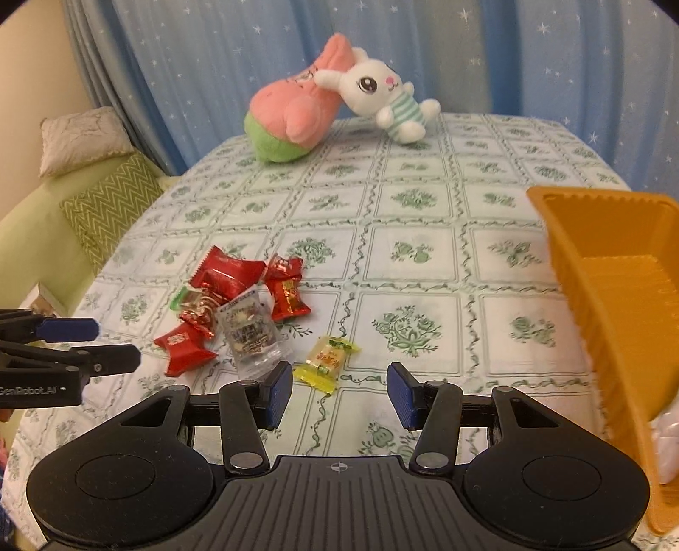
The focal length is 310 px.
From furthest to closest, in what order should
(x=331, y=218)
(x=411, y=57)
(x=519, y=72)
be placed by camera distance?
(x=411, y=57) > (x=519, y=72) > (x=331, y=218)

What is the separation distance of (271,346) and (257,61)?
2.877ft

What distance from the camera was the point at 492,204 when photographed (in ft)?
1.040

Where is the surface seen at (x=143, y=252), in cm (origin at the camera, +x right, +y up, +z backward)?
(-28.3, 6.0, -39.8)

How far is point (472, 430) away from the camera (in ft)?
0.561

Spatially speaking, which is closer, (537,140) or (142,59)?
(537,140)

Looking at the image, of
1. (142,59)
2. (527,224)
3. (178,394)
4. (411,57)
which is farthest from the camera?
(142,59)

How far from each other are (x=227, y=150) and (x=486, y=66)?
1.932 feet

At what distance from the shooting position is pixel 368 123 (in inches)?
22.53

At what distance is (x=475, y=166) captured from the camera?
1.245 feet

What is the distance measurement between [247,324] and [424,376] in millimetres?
138

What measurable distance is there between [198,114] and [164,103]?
0.203m

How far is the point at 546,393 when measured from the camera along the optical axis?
17.5cm

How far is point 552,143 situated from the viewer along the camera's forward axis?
417 mm

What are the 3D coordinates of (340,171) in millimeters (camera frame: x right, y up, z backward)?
(4, 172, -427)

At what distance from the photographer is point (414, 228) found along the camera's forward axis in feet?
1.025

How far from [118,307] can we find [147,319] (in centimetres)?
7.0

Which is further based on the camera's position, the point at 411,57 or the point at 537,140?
the point at 411,57

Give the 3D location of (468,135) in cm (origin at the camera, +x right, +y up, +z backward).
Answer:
(22.4, 27.2, -46.6)

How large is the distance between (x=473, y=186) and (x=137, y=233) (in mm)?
501

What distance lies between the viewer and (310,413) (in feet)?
0.674

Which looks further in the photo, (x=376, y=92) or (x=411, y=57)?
(x=411, y=57)

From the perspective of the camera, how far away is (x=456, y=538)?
36 mm
